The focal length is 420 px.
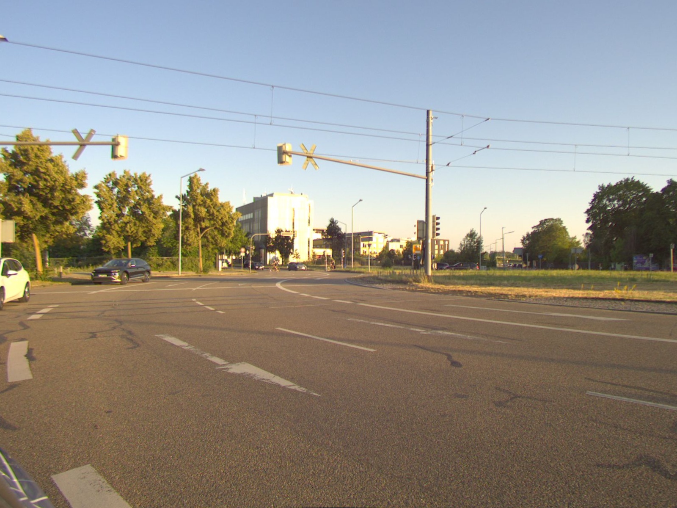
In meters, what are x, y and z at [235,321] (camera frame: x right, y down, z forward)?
(-2.39, 1.53, 9.89)

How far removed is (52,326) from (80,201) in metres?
20.3

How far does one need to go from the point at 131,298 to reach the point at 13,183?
52.0 ft

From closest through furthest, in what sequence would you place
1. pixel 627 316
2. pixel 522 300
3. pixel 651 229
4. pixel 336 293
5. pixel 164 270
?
pixel 627 316 → pixel 522 300 → pixel 336 293 → pixel 164 270 → pixel 651 229

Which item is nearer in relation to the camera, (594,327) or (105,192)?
(594,327)

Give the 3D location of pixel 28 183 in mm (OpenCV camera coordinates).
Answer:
(-18667, -4160, 25494)

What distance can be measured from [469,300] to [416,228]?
785 cm

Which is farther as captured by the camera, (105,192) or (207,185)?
(207,185)

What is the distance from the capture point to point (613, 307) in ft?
38.5

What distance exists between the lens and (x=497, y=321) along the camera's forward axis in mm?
9527

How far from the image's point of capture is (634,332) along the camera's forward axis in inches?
319

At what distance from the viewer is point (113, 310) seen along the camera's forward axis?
1225cm

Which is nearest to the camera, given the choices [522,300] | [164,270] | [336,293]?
[522,300]

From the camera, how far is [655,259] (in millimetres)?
73237

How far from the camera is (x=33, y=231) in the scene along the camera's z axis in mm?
26822

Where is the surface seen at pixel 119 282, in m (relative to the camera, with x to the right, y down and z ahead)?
(-13.33, 1.69, 25.75)

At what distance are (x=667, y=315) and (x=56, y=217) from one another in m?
33.0

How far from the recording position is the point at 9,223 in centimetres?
2168

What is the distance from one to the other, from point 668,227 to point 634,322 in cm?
7915

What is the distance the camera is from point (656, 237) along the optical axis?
70.6 m

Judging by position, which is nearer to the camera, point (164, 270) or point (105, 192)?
point (105, 192)

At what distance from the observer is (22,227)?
28.7 metres

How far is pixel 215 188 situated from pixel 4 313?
3528 centimetres
